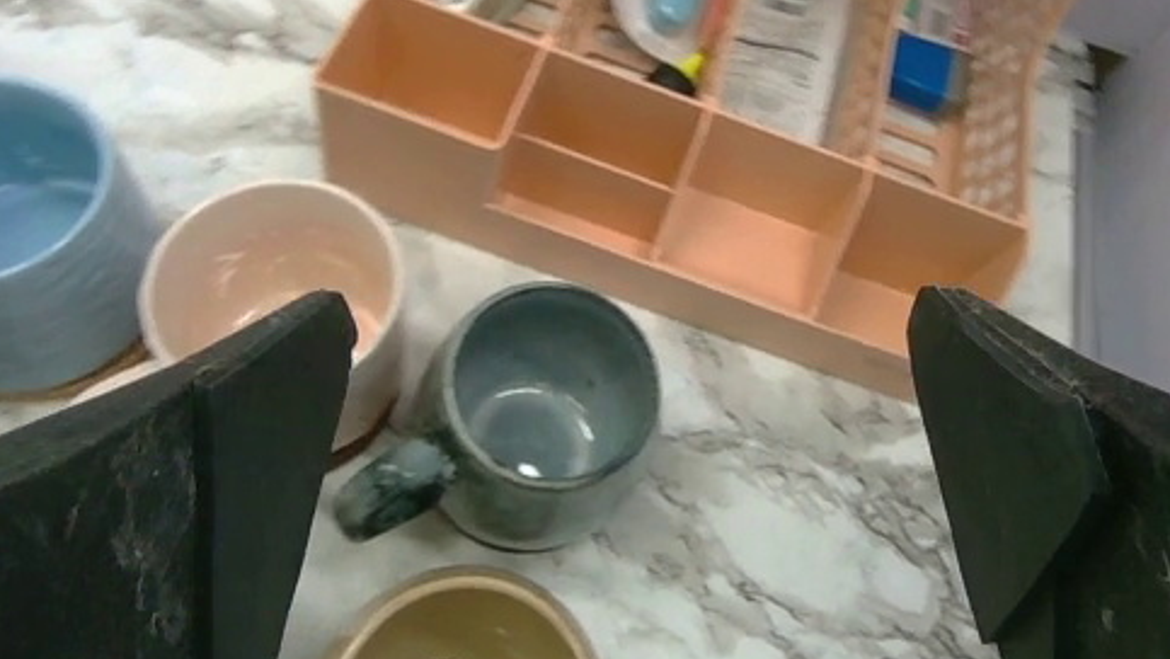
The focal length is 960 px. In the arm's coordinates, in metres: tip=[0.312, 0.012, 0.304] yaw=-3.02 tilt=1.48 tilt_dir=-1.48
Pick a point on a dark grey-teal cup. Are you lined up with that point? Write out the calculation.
Dark grey-teal cup: pixel (536, 400)
Spot straight below the gripper: (497, 575)
Offset right in the image ≈ 0.018 m
Offset up in the image ≈ 0.091 m
Image right, in the arm's axes = (cos(yaw), sin(yaw)) = (cos(-3.02), sin(-3.02)) = (-0.993, -0.121)
Image up, in the arm's axes = (-sin(yaw), cos(yaw)) = (0.121, -0.993)
Move = offset right · image right + offset up · image up = 0.018 · (-0.993, -0.121) + 0.091 · (0.121, -0.993) = (-0.007, -0.093) m
Goal = tip + move = (0.312, 0.012) + (-0.007, -0.093) = (0.305, -0.081) m
Distance to move = √((-0.007)² + (-0.093)²) = 0.093 m
Lined up (within 0.02 m)? 0.093 ≥ 0.02, so no
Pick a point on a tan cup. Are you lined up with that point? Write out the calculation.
Tan cup: pixel (272, 243)
Spot straight below the gripper: (497, 575)
Offset right in the image ≈ -0.097 m
Offset up in the image ≈ 0.130 m
Image right, in the arm's axes = (cos(yaw), sin(yaw)) = (cos(-3.02), sin(-3.02)) = (-0.993, -0.121)
Image up, in the arm's axes = (-sin(yaw), cos(yaw)) = (0.121, -0.993)
Move = offset right · image right + offset up · image up = -0.097 · (-0.993, -0.121) + 0.130 · (0.121, -0.993) = (0.112, -0.117) m
Goal = tip + move = (0.312, 0.012) + (0.112, -0.117) = (0.424, -0.105) m
Distance to move = √(0.112² + (-0.117)²) = 0.162 m
Lined up (within 0.02 m)? 0.162 ≥ 0.02, so no
